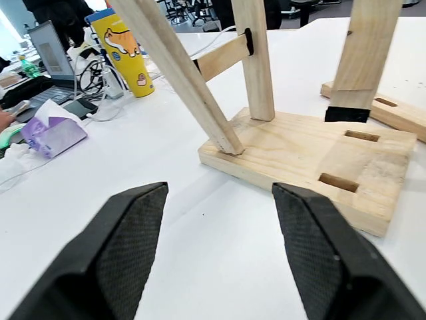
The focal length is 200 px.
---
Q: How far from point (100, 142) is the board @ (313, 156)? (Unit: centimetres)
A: about 44.0 centimetres
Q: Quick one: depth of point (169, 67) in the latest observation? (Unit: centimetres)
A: about 19.2 centimetres
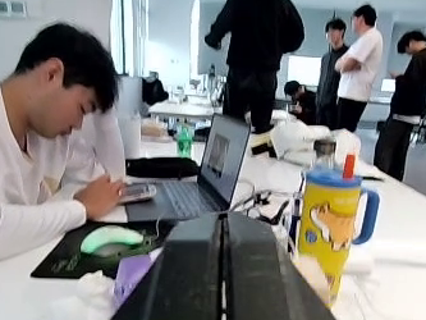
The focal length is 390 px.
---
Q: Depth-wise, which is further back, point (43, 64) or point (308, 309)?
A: point (43, 64)
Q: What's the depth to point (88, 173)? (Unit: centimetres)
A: about 114.4 centimetres
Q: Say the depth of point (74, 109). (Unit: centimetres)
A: about 93.2 centimetres
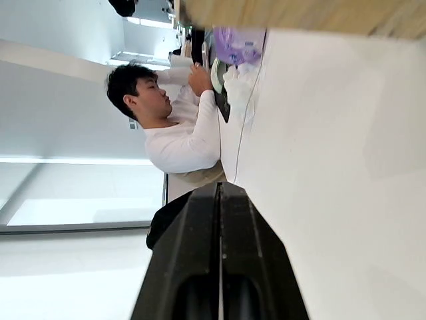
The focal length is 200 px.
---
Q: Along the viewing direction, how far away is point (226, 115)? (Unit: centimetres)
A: about 57.0 centimetres
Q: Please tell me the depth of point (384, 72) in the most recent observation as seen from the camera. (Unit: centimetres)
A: about 13.9 centimetres
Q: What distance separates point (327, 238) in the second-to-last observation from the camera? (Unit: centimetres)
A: about 57.6 centimetres
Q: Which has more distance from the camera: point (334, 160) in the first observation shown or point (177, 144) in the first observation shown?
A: point (177, 144) in the first observation shown
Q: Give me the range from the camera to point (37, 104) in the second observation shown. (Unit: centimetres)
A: about 90.3 centimetres
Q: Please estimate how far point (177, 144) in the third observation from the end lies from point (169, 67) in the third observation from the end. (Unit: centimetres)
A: about 18.9 centimetres
